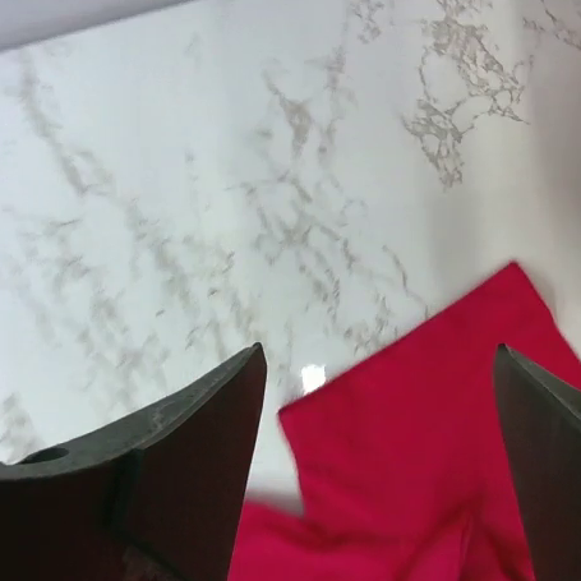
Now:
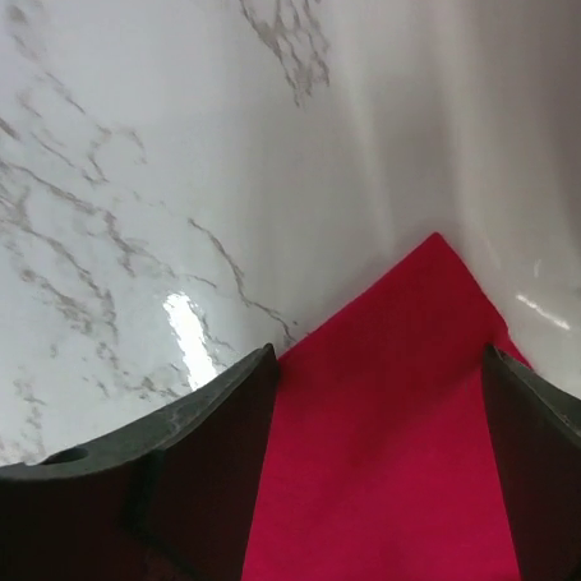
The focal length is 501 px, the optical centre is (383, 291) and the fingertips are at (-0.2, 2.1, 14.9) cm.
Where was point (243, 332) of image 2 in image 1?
[404, 308]
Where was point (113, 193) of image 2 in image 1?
[349, 230]
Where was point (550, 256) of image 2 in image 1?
out of view
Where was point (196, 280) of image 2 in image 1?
[382, 278]
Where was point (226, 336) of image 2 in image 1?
[395, 309]
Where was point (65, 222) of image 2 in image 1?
[324, 244]
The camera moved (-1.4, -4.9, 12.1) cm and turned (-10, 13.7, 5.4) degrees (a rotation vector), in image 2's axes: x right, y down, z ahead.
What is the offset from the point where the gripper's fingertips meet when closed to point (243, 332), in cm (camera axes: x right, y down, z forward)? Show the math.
In image 1: (404, 308)
Lens distortion: small
Corrected for the turn = (404, 308) rotated by (10, -13.7, -5.4) degrees = (280, 223)
Parallax in y = 223 − 332 = -109 px
Pixels from centre = 223 − 291 = -68 px
Depth = (focal length × move down − pixels from centre × move ahead) / parallax = (501 × (-4.9) − (-68) × 12.1) / (-109) = (-2454.9 − (-822.8)) / (-109) = -1632.1 / (-109) = 15.0 cm
Right of the camera = (x − centre x) × depth / focal length = (243 − 383) × 15.0 / 501 = -4.2 cm
Down from the camera = (y − centre y) × depth / focal length = (332 − 291) × 15.0 / 501 = 1.2 cm
Offset = (right, down, depth) − fingertips = (-4.2, 1.2, 15.0) − (-0.2, 2.1, 14.9) = (-4.0, -0.9, 0.1) cm
Would closing now pinch that exact spot? maybe
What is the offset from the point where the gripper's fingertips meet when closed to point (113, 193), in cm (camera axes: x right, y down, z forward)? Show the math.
In image 1: (349, 230)
Lens distortion: small
Corrected for the turn = (349, 230) rotated by (10, -13.7, -5.4) degrees = (210, 143)
Parallax in x = 210 − 113 = 97 px
Pixels from centre = 210 − 383 = -173 px
Depth = (focal length × move right − pixels from centre × move ahead) / parallax = (501 × (-1.4) − (-173) × 12.1) / 97 = (-701.4 − (-2093.3)) / 97 = 1391.9 / 97 = 14.3 cm
Right of the camera = (x − centre x) × depth / focal length = (113 − 383) × 14.3 / 501 = -7.7 cm
Down from the camera = (y − centre y) × depth / focal length = (193 − 291) × 14.3 / 501 = -2.8 cm
Offset = (right, down, depth) − fingertips = (-7.7, -2.8, 14.3) − (-0.2, 2.1, 14.9) = (-7.5, -4.9, -0.6) cm
Would closing now pinch that exact spot? no
